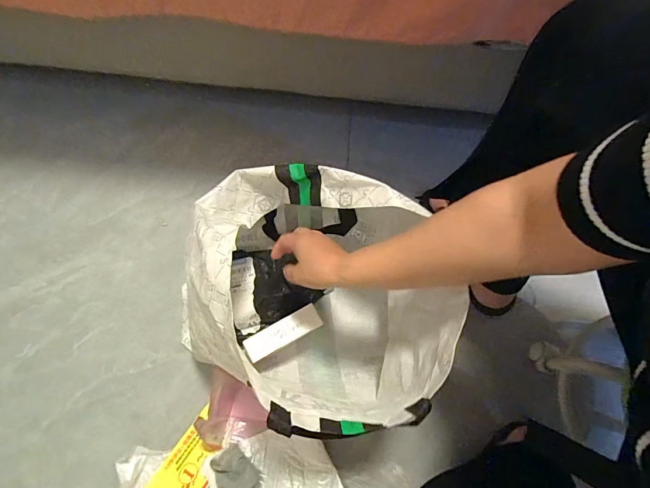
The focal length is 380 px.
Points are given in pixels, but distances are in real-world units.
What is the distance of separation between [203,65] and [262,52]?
0.396 feet

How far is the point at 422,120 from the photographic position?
77.5 centimetres

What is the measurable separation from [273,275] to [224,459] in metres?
0.282

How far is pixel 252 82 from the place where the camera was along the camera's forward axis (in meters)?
0.665

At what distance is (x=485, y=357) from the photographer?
2.154ft

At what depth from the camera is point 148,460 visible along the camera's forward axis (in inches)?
21.76

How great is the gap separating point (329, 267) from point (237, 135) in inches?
16.63

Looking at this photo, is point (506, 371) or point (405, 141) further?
point (405, 141)

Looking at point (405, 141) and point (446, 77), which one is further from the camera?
point (405, 141)

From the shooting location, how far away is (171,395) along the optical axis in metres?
0.595

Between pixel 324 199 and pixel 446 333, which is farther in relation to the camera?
pixel 324 199

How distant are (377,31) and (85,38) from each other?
444mm

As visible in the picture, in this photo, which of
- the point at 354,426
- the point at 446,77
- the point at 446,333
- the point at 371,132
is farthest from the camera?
the point at 371,132

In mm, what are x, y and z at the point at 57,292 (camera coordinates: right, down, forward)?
(-469, 84, 633)

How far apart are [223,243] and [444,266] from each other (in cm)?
23.9

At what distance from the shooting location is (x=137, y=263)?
65.9 centimetres

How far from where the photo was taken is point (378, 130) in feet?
2.503

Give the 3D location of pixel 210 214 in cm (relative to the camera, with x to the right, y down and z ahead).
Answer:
(-15.8, -4.1, 50.8)

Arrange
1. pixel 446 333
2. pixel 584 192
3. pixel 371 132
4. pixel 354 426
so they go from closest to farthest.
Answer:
pixel 584 192, pixel 354 426, pixel 446 333, pixel 371 132

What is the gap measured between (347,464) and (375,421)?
0.234 meters

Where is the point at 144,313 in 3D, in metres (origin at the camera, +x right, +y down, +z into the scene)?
(-0.314, 0.120, 0.635)

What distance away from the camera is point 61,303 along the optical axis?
62.7cm

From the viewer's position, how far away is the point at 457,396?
25.13 inches
